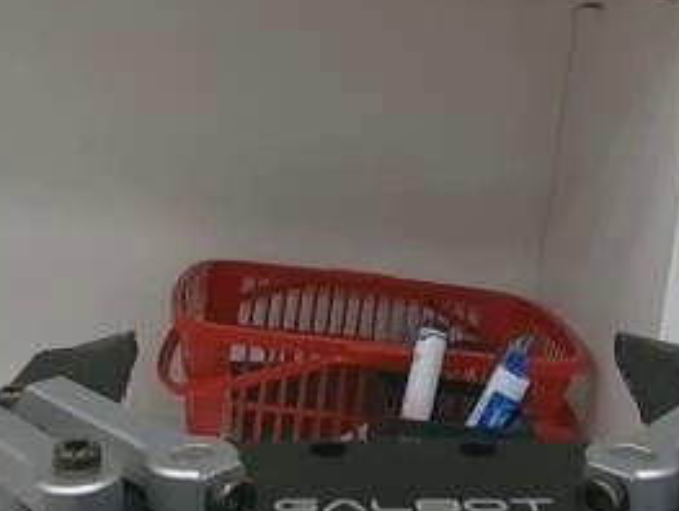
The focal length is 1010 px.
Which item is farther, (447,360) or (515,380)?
(447,360)

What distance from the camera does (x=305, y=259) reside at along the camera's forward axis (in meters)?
0.75

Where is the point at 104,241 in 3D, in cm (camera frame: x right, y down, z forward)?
(-17.1, -1.1, 73.6)

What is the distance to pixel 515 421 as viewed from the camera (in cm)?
49.3

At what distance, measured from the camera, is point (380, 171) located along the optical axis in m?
0.74

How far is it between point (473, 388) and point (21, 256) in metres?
0.36

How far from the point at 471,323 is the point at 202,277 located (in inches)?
7.80

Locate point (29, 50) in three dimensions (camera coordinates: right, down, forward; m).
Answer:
(-0.221, -0.146, 0.706)

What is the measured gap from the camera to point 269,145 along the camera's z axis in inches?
28.67

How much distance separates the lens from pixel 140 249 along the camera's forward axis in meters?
0.74

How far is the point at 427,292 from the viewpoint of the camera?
2.434ft

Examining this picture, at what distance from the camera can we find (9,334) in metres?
0.75

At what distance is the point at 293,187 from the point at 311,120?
51 millimetres

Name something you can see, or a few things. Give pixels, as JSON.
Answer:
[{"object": "red basket", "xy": [342, 336]}]

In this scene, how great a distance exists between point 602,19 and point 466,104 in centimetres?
11.8

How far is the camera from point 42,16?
0.70 meters

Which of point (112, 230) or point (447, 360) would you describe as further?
point (112, 230)

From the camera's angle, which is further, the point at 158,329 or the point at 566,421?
the point at 158,329
